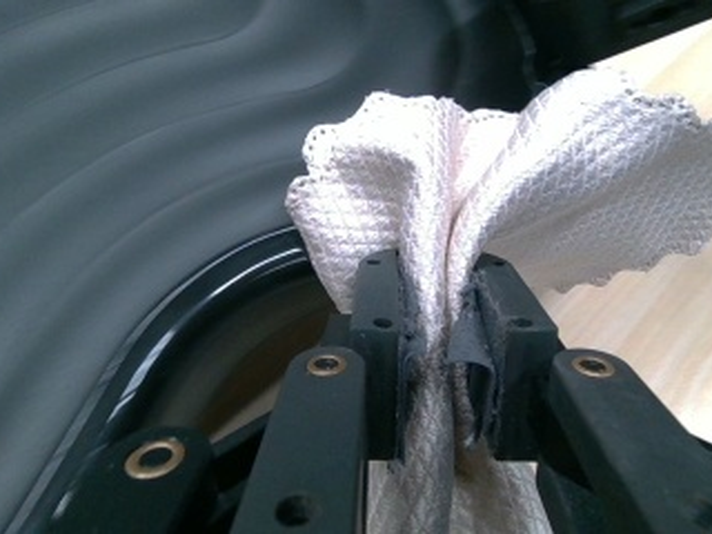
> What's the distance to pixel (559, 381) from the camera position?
About 6 centimetres.
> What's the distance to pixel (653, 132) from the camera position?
About 9 centimetres.
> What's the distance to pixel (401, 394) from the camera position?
About 7 centimetres.
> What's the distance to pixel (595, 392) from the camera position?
About 6 centimetres.
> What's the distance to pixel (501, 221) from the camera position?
About 9 centimetres.
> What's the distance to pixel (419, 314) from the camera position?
About 8 centimetres.
